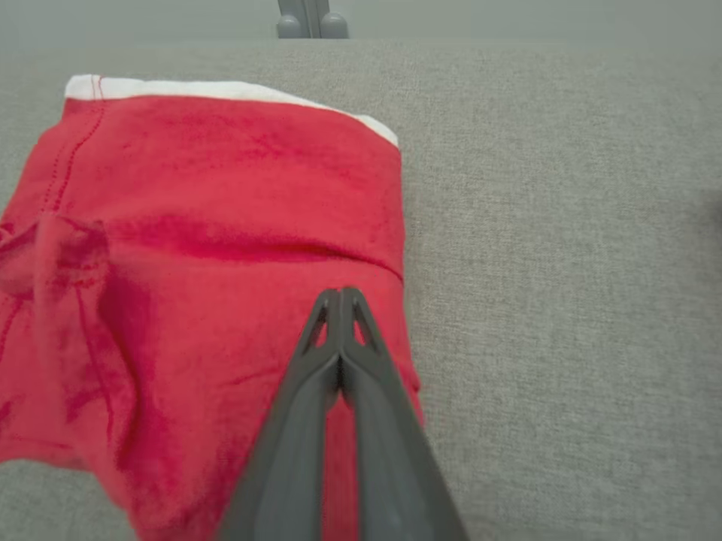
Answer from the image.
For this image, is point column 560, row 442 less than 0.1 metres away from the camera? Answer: No.
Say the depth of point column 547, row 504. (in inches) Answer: Around 5.1 inches.
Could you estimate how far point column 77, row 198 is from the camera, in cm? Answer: Around 13.2 centimetres.
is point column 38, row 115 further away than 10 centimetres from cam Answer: Yes.
